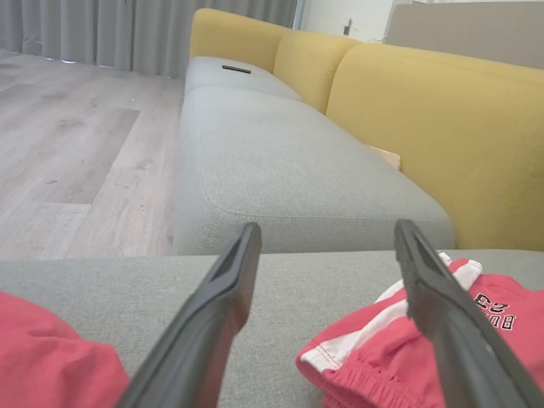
From the viewpoint of this photo, point (47, 384) is eighteen centimetres away.
The front-to-back separation from point (237, 131) back to point (104, 187) is thirty-eight centimetres.
Point (270, 59) is farther from the camera than point (405, 372) by two hundred forty-one centimetres.
From the look of it, point (333, 289) is thirty-five centimetres from the camera.
